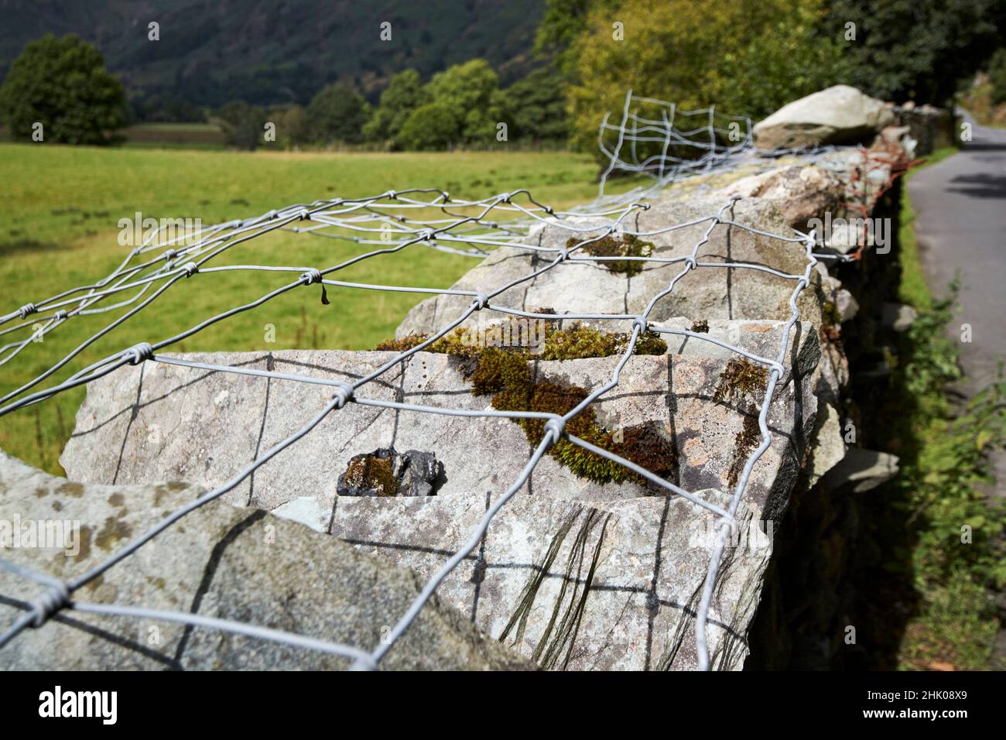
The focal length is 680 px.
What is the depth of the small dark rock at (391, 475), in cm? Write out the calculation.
Opposite edges: (339, 475), (445, 475)
Physical size: about 33.5 cm
Size in pixels = 445 - 339 = 106 px
Distance from the camera = focal length * physical size / size in pixels = 680 * 33.5 / 106 = 214.9 cm
